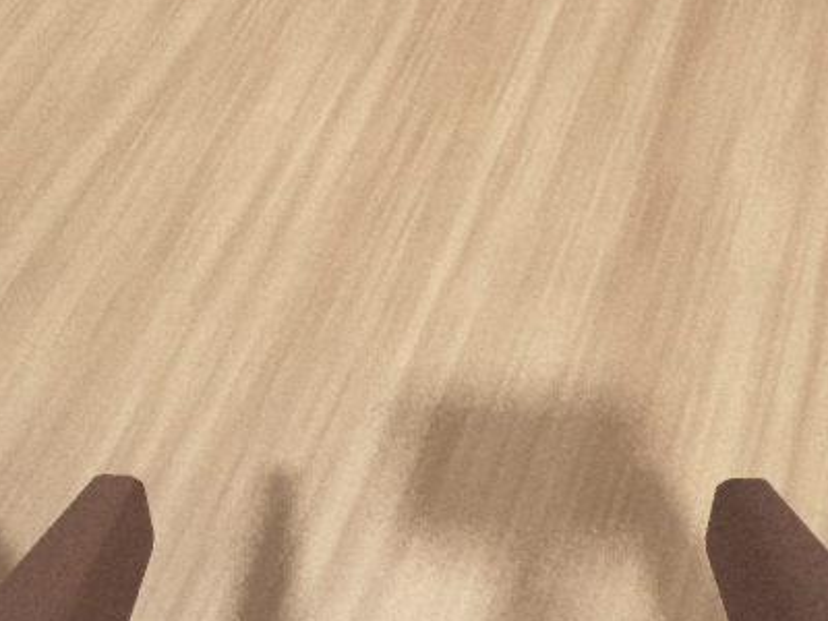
Determine if the end effector, advanced 0.15 metres along its pointing direction, would still be short of pixel column 435, row 65. Reply YES or NO.

YES.

What left-right shift would put the TCP in line with pixel column 435, row 65, in metres?

0.002 metres to the right to line up with pixel column 435, row 65.

